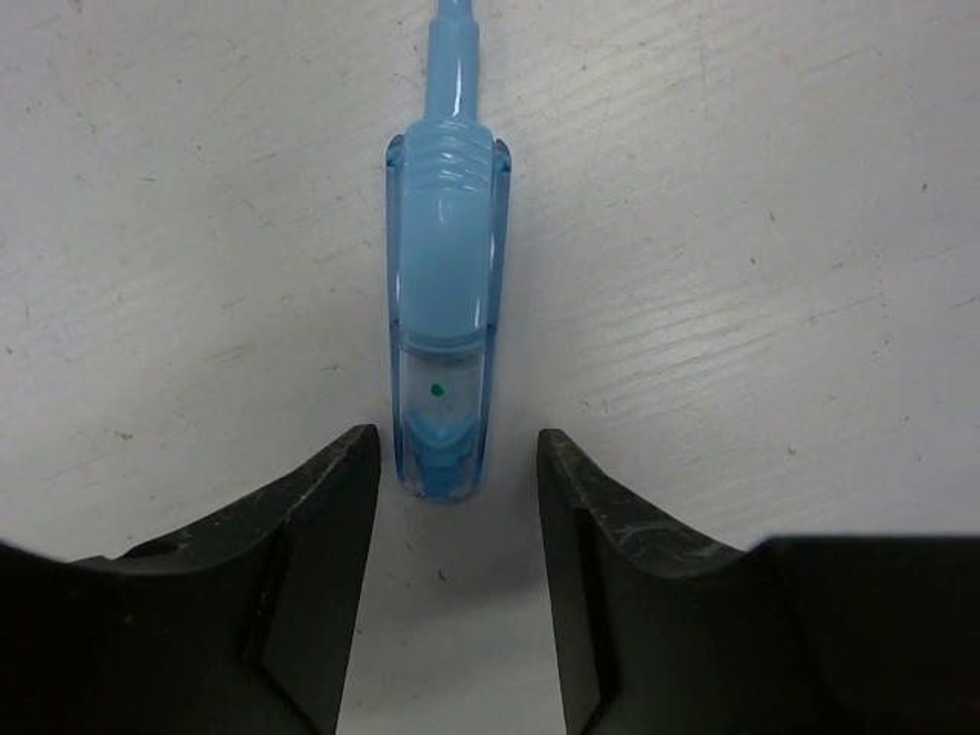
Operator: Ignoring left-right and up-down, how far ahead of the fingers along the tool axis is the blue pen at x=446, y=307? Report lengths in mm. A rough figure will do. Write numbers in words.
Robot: twelve millimetres
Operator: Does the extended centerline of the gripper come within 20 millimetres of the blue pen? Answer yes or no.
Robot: no
